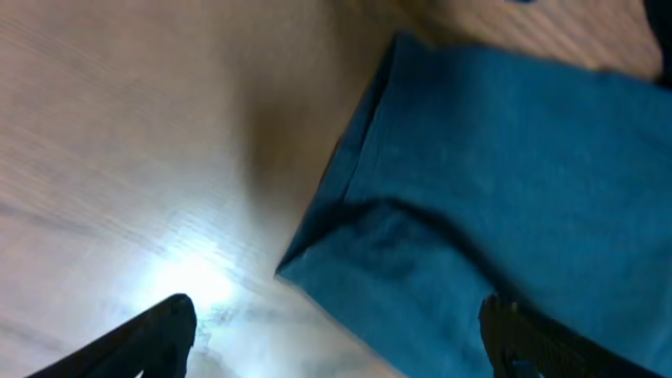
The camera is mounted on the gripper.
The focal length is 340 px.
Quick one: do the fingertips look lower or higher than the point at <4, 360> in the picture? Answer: Higher.
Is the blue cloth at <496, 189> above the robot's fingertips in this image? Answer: Yes.
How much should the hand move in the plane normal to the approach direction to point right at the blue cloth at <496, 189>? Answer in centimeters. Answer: 10.9 cm to the right, 3.0 cm down.
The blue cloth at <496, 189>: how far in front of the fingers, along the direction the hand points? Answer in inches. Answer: ~5.5 in.
